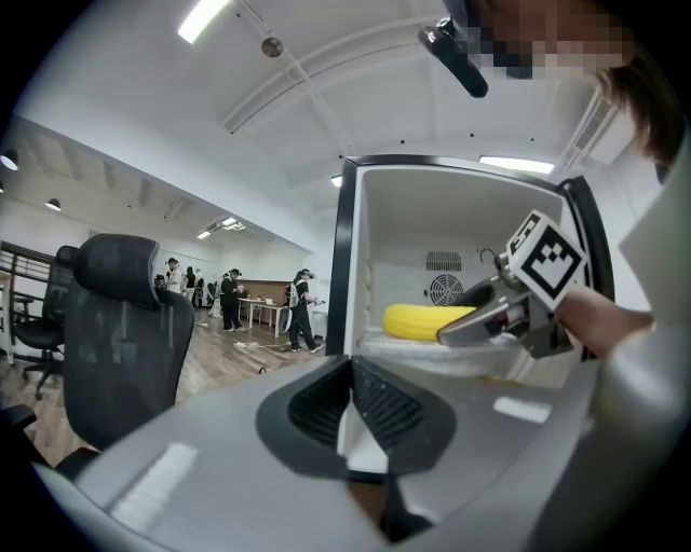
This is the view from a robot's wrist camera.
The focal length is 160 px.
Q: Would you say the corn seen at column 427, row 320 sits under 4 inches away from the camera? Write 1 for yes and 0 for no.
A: 0
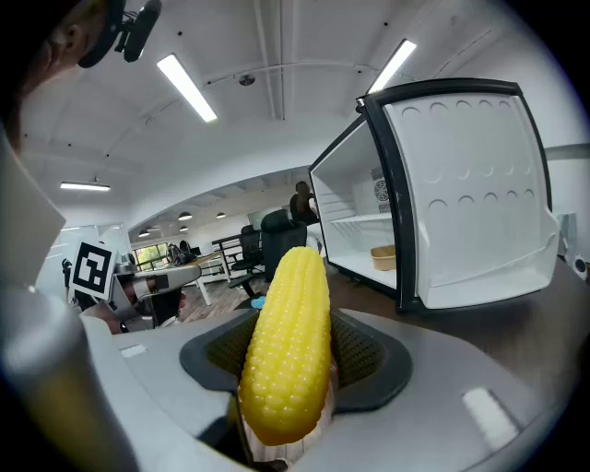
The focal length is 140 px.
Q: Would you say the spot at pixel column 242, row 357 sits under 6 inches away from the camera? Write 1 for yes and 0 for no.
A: 1
